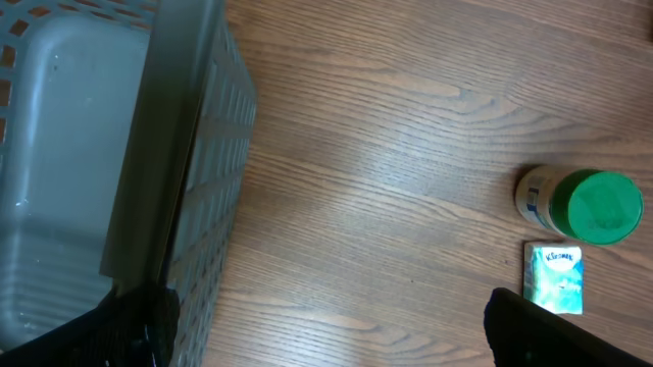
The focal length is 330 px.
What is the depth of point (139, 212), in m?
0.098
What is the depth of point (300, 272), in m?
0.385
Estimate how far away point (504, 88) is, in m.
0.360
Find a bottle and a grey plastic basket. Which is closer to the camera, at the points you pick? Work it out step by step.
Bottle: at (584, 202), depth: about 28.5 cm
Grey plastic basket: at (128, 95), depth: about 35.1 cm
Depths: 28.5 < 35.1
Answer: bottle
